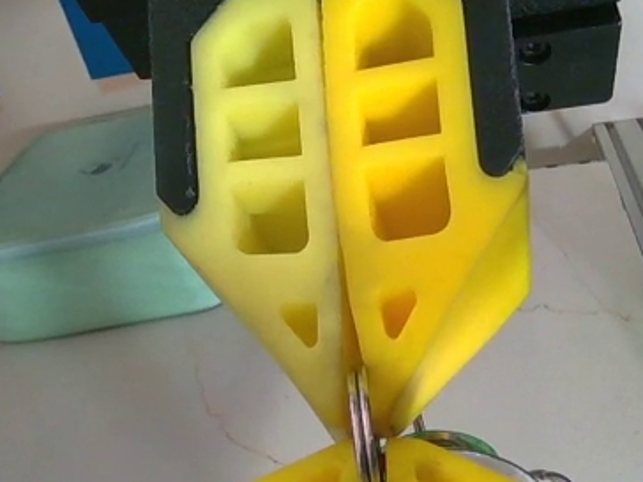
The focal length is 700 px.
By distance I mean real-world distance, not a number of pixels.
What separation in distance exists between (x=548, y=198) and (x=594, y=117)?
0.477ft

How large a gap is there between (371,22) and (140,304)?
0.470m

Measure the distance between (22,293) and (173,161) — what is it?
486mm

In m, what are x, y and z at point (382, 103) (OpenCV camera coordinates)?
(0.008, -0.019, 0.094)

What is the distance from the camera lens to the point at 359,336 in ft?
0.293

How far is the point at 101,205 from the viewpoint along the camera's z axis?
53.6cm

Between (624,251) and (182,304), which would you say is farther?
(182,304)

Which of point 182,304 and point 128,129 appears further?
point 128,129

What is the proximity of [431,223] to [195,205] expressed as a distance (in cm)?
3.3

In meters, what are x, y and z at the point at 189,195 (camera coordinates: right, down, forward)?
(-0.018, -0.006, 0.097)

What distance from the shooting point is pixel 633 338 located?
0.407m

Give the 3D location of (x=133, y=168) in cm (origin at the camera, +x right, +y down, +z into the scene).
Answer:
(-15.6, -6.1, 58.9)

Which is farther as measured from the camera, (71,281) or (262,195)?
(71,281)

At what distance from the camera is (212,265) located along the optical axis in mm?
95

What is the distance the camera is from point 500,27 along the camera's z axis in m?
0.090

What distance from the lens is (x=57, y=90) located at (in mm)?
746

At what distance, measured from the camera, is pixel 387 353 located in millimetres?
88

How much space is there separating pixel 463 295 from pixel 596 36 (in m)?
0.075

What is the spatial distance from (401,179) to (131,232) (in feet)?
1.428

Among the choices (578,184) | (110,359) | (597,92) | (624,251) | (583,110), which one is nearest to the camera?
(597,92)

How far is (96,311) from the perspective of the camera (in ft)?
1.781

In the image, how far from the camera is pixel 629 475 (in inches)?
13.10

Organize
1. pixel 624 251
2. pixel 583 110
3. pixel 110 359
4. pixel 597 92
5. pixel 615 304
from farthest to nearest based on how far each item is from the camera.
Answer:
1. pixel 583 110
2. pixel 110 359
3. pixel 624 251
4. pixel 615 304
5. pixel 597 92
